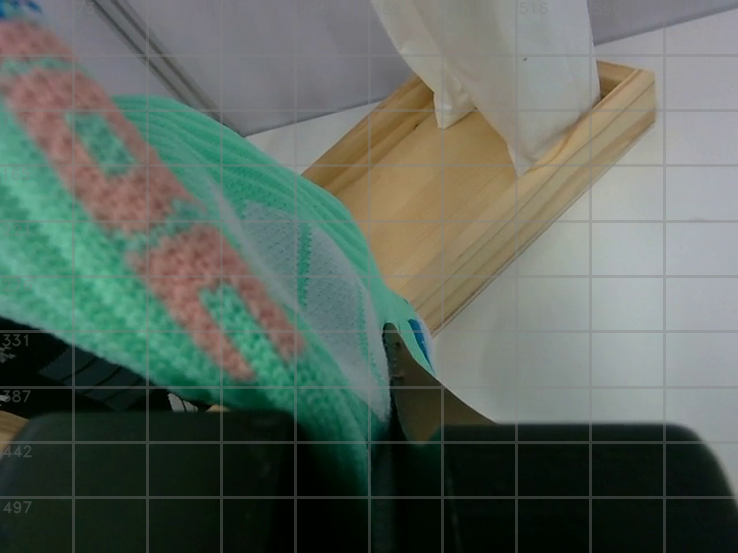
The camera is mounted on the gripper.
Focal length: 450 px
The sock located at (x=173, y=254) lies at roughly 0.06 m from the camera.
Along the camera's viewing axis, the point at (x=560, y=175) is 0.35 m out.
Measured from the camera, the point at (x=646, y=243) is 0.33 m away.
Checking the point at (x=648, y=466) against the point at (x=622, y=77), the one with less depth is the point at (x=648, y=466).
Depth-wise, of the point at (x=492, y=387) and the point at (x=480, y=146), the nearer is the point at (x=492, y=387).
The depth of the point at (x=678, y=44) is 0.42 m.
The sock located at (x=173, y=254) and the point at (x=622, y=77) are 0.40 m apart.
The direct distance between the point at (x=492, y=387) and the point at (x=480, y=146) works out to 0.25 m.
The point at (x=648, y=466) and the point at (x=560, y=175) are 0.35 m apart.
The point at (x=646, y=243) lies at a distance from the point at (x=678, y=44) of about 0.23 m.
